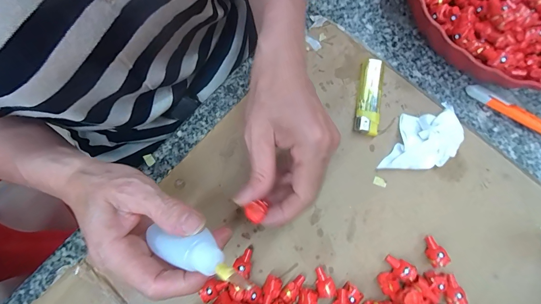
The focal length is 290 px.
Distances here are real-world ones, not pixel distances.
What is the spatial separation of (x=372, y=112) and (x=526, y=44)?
15.8 cm

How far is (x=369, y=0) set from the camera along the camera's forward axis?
0.33 metres

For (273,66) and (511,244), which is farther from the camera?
(511,244)

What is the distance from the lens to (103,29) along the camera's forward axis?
0.20 m

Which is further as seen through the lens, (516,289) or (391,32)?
(391,32)

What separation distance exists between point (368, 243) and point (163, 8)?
0.27 meters

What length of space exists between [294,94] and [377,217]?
0.502ft

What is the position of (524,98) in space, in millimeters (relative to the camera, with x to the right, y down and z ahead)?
(273, -57, 307)

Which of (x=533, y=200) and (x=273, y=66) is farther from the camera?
(x=533, y=200)

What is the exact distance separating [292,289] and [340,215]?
0.08 m

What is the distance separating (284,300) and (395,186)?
0.483 feet

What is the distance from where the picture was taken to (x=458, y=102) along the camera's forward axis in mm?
305

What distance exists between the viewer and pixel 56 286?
10.08 inches

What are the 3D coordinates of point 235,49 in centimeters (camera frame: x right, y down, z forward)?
(-4.7, -13.7, 38.1)

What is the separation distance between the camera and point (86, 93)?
226mm

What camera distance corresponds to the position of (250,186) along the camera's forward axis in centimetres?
20.4

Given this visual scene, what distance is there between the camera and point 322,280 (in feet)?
0.82

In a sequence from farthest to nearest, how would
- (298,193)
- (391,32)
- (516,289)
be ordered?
(391,32), (516,289), (298,193)

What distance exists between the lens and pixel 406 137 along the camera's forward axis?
0.905 ft

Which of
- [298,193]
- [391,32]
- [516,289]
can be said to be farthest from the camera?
[391,32]

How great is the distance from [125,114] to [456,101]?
0.34m

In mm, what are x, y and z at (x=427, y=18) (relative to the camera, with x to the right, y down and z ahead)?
(149, -127, 271)

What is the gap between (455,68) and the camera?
30.8 centimetres
